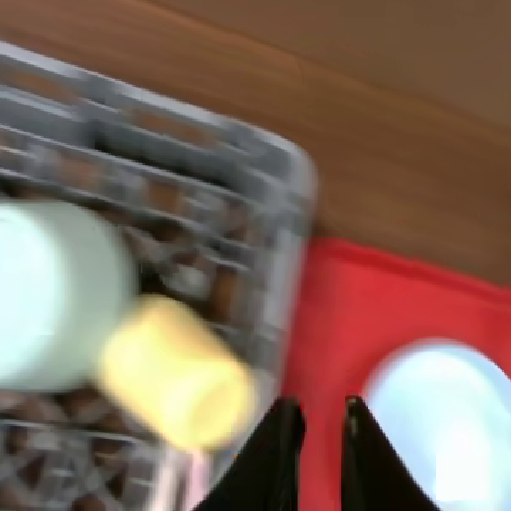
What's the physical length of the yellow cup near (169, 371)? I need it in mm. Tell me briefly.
Estimated 94 mm.

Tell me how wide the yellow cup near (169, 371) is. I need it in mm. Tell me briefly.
Something like 60 mm.

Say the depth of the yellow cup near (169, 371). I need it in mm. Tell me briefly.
Around 250 mm.

